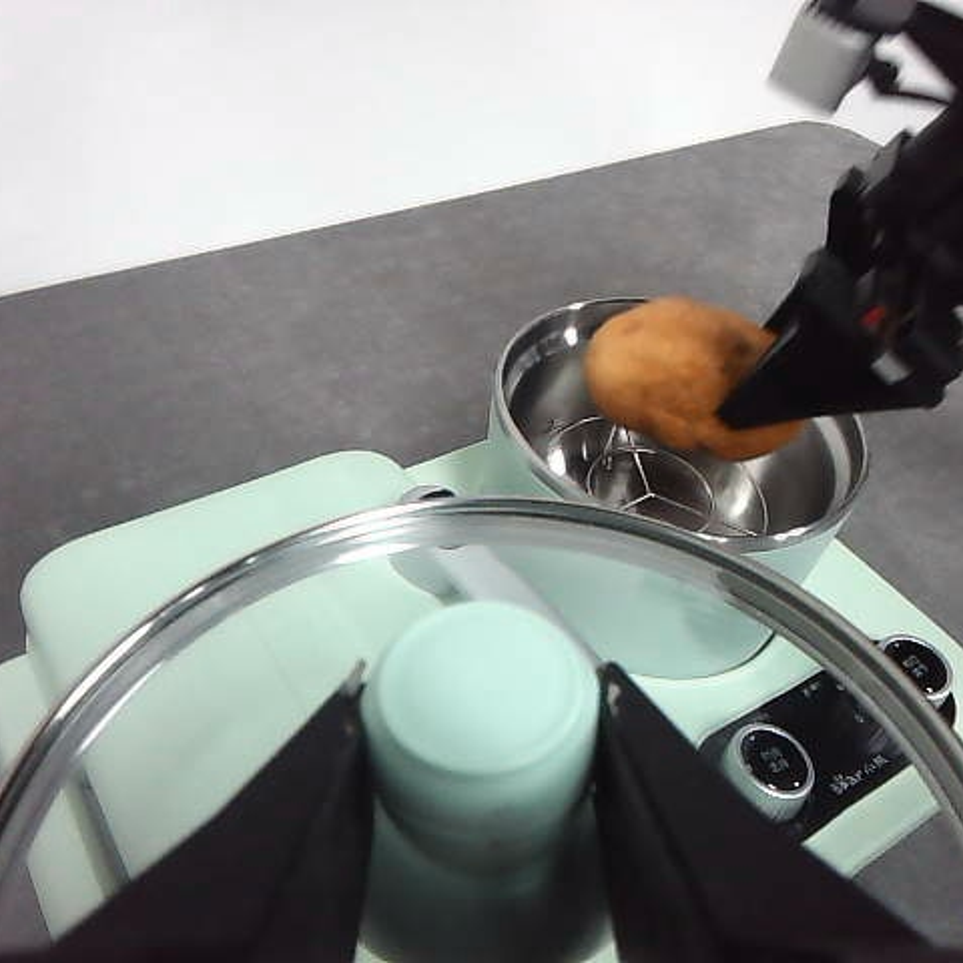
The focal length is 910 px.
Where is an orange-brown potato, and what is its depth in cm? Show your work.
Location: (665, 360)
Endpoints: (675, 447), (721, 308)
Apparent size = √((721 − 675)² + (447 − 308)²) = 146 px
Real size ≈ 6.3 cm
Distance = focal length × real size ÷ apparent size = 910 × 6.3 ÷ 146 = 39.3 cm
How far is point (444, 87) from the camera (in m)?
0.712
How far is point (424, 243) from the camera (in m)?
0.726
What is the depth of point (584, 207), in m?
0.797
